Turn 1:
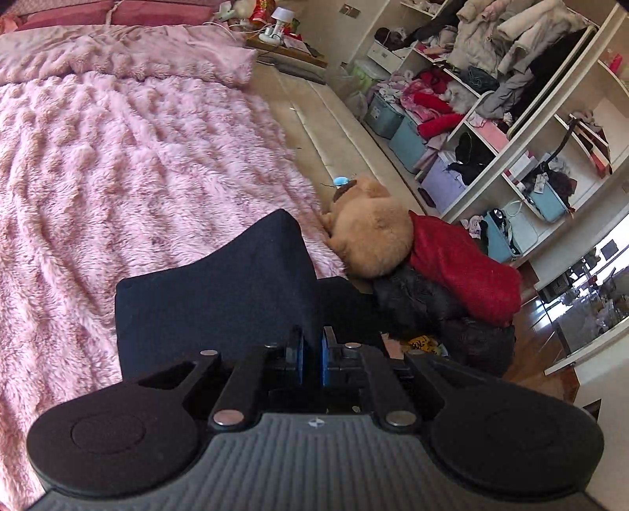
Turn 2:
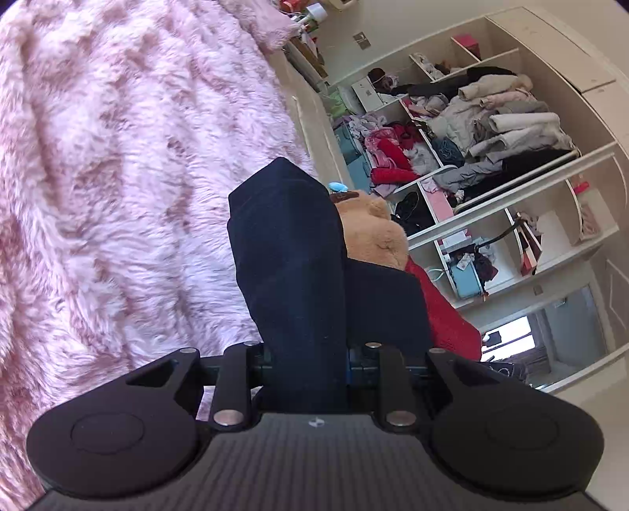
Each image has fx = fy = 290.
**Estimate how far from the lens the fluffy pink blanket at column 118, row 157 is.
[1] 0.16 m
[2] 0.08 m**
[1] 0.16 m

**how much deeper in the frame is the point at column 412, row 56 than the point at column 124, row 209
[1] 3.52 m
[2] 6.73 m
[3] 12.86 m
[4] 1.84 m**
[4] 1.84 m

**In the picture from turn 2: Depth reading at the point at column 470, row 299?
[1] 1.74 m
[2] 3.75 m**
[1] 1.74 m

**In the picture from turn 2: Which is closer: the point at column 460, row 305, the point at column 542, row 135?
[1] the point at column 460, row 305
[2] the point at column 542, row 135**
[2] the point at column 542, row 135

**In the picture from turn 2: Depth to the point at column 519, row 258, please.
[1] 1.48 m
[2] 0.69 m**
[1] 1.48 m

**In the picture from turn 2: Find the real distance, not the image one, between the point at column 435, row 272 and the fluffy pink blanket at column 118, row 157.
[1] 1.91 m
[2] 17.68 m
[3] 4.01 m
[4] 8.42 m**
[1] 1.91 m

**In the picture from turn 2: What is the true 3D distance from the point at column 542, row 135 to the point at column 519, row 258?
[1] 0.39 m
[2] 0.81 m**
[2] 0.81 m

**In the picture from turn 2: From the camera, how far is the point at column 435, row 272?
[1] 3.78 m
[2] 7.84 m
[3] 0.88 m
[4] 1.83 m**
[4] 1.83 m

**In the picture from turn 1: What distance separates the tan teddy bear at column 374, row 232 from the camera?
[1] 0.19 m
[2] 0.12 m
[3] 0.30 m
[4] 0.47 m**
[4] 0.47 m

